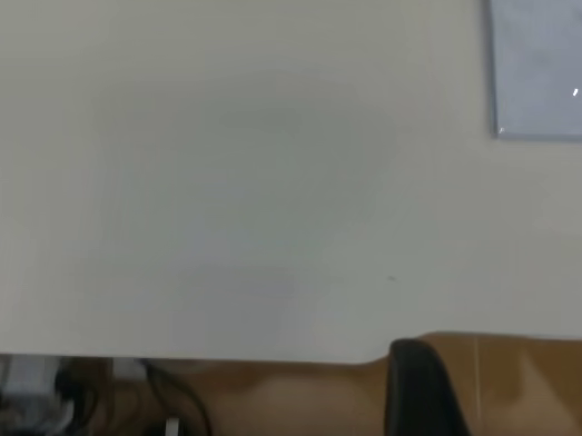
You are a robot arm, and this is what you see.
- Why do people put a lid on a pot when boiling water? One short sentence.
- It traps heat so the water boils faster.
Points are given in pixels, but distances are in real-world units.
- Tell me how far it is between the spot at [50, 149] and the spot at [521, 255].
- I'd say 13.5 inches.
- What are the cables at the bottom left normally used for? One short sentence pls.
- They carry power or data between devices.
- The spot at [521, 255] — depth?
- The spot at [521, 255] sits about 19.3 inches away.
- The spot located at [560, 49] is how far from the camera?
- Depth: 20.6 inches.
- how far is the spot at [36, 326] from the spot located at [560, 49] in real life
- They're about 16.9 inches apart.
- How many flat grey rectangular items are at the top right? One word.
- One
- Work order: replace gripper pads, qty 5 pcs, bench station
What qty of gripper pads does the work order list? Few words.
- 5 pcs
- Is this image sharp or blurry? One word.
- Blurry
